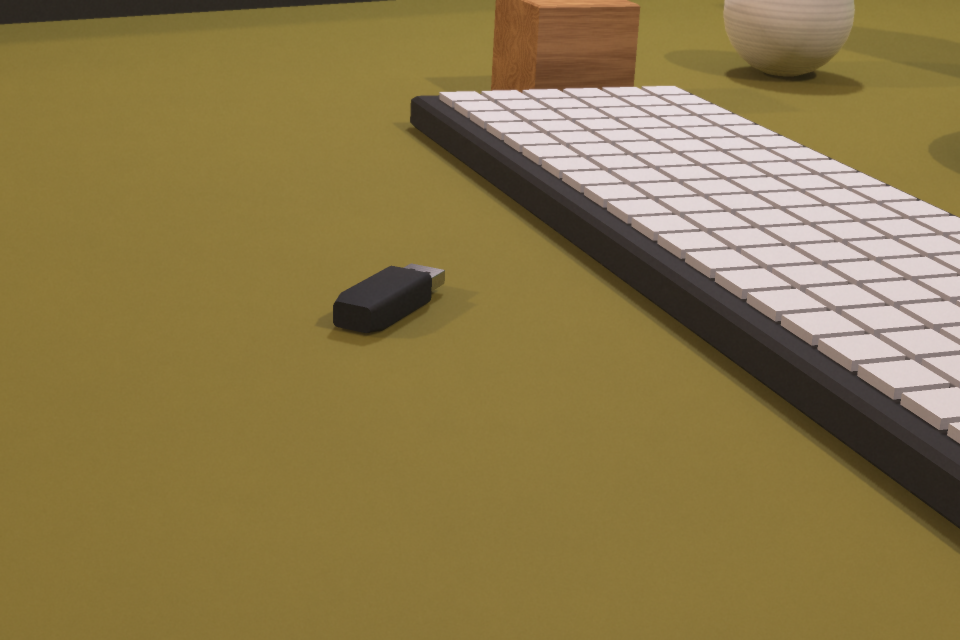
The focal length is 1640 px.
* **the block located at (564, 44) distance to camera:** 73 cm.
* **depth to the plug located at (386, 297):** 47 cm.
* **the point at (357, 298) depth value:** 47 cm.
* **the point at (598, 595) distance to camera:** 33 cm.
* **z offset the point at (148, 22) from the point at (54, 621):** 60 cm.
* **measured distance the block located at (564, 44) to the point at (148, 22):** 29 cm.
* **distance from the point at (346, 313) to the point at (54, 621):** 17 cm.
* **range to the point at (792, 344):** 43 cm.
